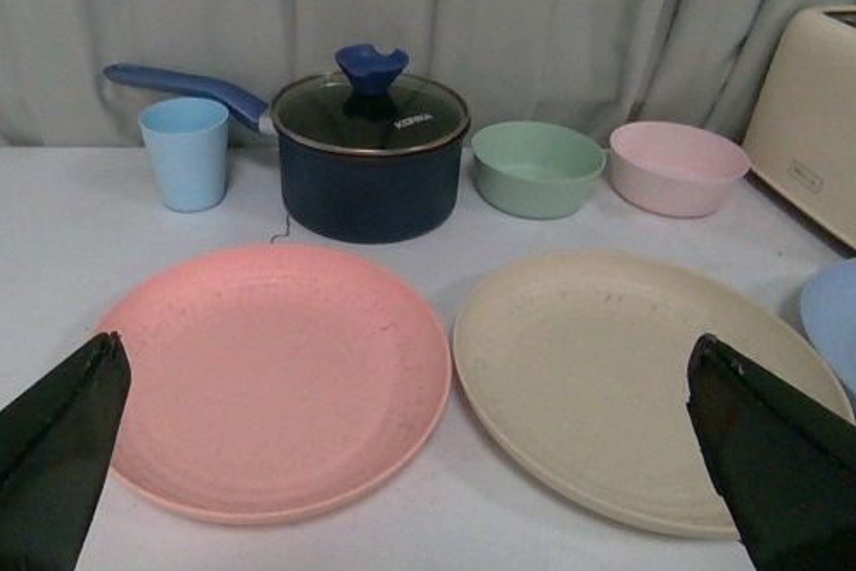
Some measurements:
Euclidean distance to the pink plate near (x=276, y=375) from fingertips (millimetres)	358
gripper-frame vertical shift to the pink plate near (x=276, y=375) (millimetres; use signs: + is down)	253
